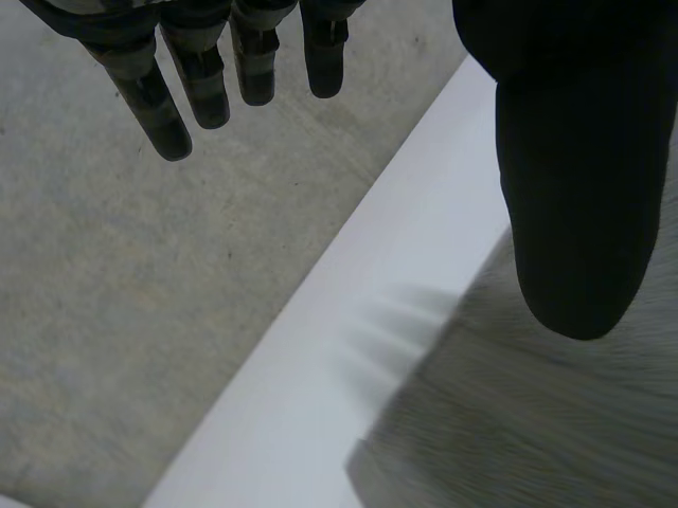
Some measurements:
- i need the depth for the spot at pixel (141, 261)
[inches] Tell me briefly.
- The spot at pixel (141, 261) has a depth from the camera of 19.8 in.
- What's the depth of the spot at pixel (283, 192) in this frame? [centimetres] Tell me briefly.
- The spot at pixel (283, 192) lies at roughly 56.1 cm from the camera.
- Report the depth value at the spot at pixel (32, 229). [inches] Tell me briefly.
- Relative to the camera, the spot at pixel (32, 229) sits at a depth of 18.1 in.
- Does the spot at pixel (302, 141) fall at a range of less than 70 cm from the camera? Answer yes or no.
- yes
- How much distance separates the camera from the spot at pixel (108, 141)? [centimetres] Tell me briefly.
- The depth of the spot at pixel (108, 141) is 48.3 cm.
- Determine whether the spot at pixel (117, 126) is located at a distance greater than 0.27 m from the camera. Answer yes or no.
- yes
